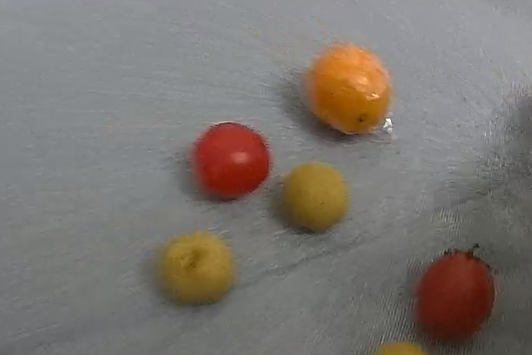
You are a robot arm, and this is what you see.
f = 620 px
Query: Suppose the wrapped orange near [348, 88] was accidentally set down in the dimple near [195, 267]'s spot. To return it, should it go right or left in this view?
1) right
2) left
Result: 1
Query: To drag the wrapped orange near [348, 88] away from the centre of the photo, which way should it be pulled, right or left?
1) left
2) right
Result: 2
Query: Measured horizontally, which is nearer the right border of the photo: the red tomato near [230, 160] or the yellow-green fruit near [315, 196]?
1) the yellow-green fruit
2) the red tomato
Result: 1
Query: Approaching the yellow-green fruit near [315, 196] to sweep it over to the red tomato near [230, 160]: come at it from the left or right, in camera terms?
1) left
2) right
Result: 2
